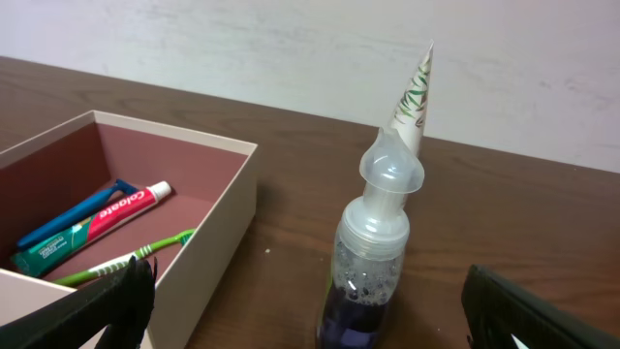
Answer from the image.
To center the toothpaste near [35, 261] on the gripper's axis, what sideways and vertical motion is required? left by 23.2 centimeters, down by 10.7 centimeters
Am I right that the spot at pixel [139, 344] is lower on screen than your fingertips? yes
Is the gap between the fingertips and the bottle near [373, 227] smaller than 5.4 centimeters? no
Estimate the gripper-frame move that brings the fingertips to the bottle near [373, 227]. right by 3.6 centimeters, down by 2.6 centimeters, forward by 7.2 centimeters
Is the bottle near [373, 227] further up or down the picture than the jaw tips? up
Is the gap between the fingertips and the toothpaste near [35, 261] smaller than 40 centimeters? yes
